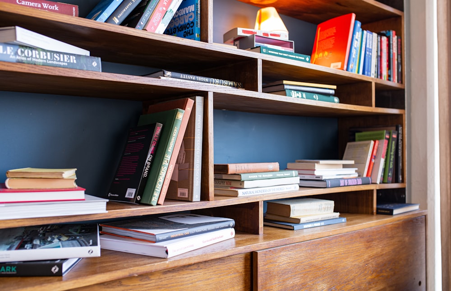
- Let me know the depth of the white book at (166,244).
- Roughly 5.0 ft.
- Please tell me whether the brown book at (178,139) or the blue book at (303,224) is farther from the camera.
- The blue book.
- Depth of the black book at (135,163) from the viewer?
- Roughly 5.4 ft.
- Tell me the distance from the viewpoint to the green book at (161,151).
- Roughly 5.2 ft.
- I'm checking: the hardcover book at (165,226) further than 9.7 ft from the camera? Return a boolean.
- False
